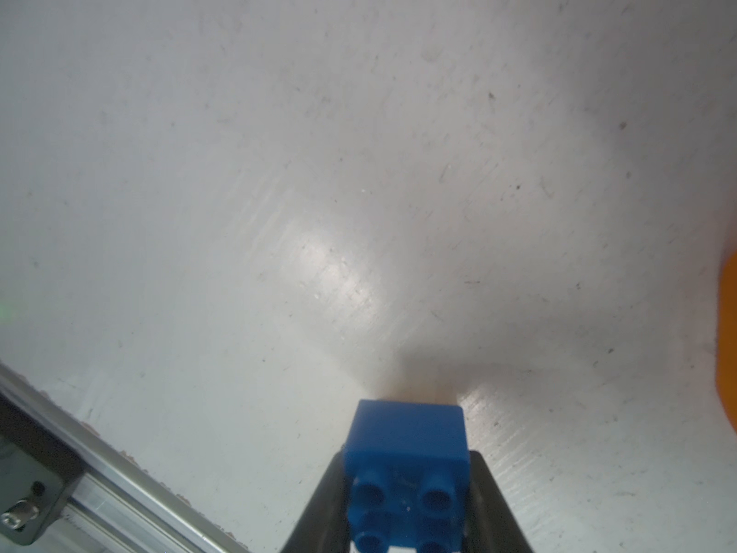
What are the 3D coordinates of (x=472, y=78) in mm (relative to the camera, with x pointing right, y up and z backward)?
(28, 48, -81)

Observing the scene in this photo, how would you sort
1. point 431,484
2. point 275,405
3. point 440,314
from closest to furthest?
point 431,484 → point 440,314 → point 275,405

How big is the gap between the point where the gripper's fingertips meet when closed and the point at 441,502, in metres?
0.02

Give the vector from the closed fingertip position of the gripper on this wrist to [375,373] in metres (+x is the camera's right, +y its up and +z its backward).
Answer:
(-0.006, 0.021, -0.017)

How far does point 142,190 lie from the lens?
105mm

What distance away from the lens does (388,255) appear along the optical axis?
0.10 metres

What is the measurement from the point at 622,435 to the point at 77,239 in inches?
7.88

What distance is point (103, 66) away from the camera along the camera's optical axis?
0.10 m

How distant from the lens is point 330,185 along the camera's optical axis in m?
0.10

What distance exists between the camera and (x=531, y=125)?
82 mm

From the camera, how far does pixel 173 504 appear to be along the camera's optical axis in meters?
0.15

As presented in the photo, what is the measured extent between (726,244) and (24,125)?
0.21 metres

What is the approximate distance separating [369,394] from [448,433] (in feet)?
0.12

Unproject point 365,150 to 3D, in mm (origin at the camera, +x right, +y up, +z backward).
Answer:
(-1, 34, -90)

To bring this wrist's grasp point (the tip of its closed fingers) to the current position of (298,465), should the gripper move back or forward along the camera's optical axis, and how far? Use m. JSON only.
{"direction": "forward", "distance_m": 0.035}

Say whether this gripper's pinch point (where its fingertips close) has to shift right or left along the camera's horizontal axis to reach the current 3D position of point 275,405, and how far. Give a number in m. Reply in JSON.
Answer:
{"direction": "left", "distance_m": 0.044}

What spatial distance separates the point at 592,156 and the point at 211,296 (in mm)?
125

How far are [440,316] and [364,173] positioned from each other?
0.05m

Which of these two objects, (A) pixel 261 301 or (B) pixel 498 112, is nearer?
(B) pixel 498 112

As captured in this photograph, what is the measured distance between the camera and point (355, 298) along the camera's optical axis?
10.3cm

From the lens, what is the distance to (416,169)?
9.0 centimetres

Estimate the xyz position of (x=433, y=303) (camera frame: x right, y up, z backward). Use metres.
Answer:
(0.021, -0.008, -0.099)

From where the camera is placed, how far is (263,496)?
0.14 metres

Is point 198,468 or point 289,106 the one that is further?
point 198,468

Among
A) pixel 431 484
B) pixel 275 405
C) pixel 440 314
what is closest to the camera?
pixel 431 484

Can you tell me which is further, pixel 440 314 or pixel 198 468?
pixel 198 468

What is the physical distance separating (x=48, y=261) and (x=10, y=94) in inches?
2.01
